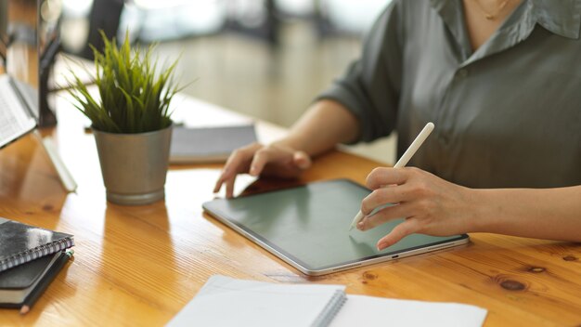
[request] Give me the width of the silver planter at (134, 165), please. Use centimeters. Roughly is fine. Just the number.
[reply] 10
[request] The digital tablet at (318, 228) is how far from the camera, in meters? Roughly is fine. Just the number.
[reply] 1.51
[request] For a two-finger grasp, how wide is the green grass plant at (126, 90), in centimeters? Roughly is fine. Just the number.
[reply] 14
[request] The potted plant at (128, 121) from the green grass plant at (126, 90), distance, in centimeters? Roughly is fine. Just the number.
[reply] 4
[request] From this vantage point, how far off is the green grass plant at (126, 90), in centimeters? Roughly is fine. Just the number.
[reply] 156
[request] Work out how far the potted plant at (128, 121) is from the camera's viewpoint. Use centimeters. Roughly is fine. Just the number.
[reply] 156
